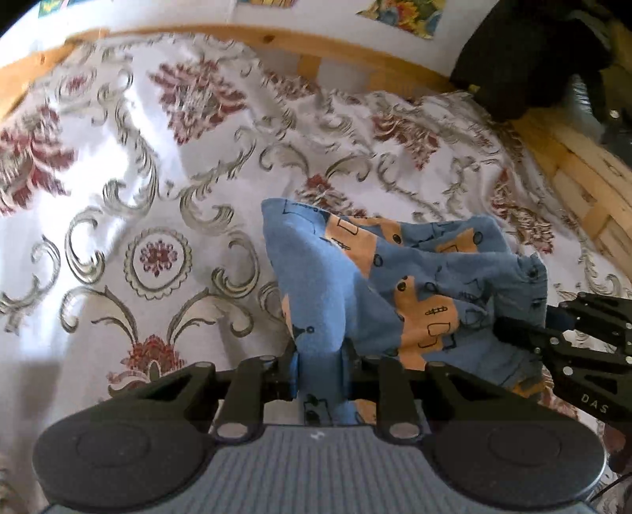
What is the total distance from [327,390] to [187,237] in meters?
0.20

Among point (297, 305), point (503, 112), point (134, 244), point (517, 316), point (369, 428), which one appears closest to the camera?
point (369, 428)

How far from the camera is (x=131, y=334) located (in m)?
0.18

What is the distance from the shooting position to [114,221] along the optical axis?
0.22 meters

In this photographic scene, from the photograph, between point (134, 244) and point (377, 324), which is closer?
point (377, 324)

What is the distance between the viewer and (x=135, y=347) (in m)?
0.17

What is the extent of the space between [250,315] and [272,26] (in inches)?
25.94

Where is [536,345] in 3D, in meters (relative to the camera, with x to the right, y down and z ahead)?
(0.149, 0.049, 0.154)

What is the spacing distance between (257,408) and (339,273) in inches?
3.74

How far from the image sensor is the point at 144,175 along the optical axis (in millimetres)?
262

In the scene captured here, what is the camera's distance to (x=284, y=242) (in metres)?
0.16

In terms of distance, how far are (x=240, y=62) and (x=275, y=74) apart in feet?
0.34

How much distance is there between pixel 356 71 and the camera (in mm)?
587

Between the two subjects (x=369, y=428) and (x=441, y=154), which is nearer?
(x=369, y=428)

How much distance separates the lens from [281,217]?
17.5 cm

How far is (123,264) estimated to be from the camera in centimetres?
20.5

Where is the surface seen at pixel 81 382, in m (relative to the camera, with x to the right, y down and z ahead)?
(-0.160, 0.073, 0.139)

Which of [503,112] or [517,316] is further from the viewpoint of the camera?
[503,112]

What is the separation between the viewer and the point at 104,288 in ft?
0.60

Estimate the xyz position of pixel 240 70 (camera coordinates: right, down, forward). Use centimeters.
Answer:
(-13.5, -35.2, 40.5)

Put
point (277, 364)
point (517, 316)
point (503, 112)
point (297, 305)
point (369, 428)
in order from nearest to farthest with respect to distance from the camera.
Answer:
point (369, 428) < point (277, 364) < point (297, 305) < point (517, 316) < point (503, 112)

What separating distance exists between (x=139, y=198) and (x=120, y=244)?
0.06m

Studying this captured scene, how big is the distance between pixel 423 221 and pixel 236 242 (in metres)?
0.25
